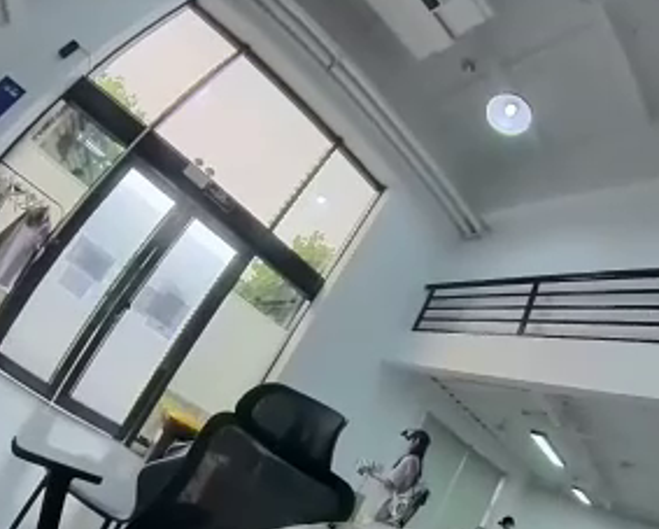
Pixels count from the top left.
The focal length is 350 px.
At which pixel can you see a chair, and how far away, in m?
column 238, row 476, 0.77 meters
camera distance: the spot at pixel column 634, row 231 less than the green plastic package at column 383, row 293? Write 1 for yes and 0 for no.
There isn't a green plastic package in this view.
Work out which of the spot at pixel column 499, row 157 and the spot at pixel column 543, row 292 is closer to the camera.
the spot at pixel column 543, row 292
